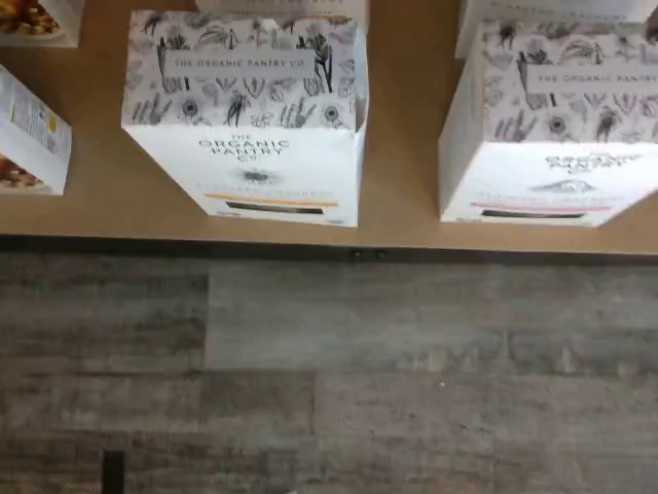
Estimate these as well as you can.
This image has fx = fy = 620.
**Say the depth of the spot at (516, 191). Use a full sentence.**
The depth at the spot at (516, 191) is 385 millimetres.

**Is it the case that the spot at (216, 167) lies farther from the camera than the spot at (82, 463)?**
Nope

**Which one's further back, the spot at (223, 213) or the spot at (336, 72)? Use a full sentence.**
Of the spot at (223, 213) and the spot at (336, 72), the one farther from the camera is the spot at (223, 213).

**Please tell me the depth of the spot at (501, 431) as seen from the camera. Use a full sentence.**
Measured from the camera, the spot at (501, 431) is 519 millimetres away.

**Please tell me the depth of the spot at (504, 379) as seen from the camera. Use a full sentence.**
The range from the camera to the spot at (504, 379) is 528 millimetres.

